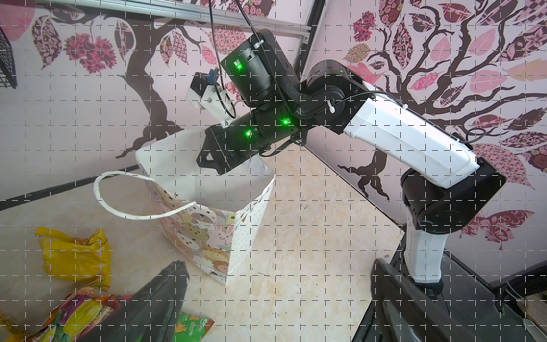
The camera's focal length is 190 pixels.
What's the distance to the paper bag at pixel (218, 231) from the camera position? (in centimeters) 31.8
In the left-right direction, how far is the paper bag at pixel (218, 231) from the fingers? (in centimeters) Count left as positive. +9.3
